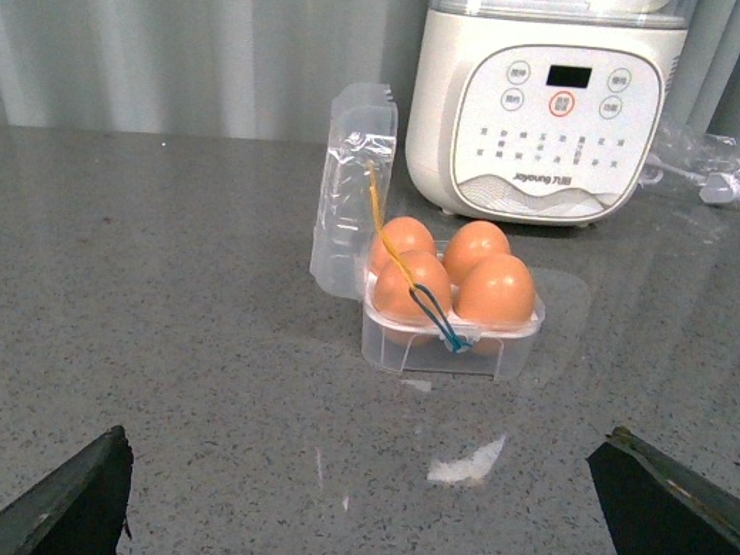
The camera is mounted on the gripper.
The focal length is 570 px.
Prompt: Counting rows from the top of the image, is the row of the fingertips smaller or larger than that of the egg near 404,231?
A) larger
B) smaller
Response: A

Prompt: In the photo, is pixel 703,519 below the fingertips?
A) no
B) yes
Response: B

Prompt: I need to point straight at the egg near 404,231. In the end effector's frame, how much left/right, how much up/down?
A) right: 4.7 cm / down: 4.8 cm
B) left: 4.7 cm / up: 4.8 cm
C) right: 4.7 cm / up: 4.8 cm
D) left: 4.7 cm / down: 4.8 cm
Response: A

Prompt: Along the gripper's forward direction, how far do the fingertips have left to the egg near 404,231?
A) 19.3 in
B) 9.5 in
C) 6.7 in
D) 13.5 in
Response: B

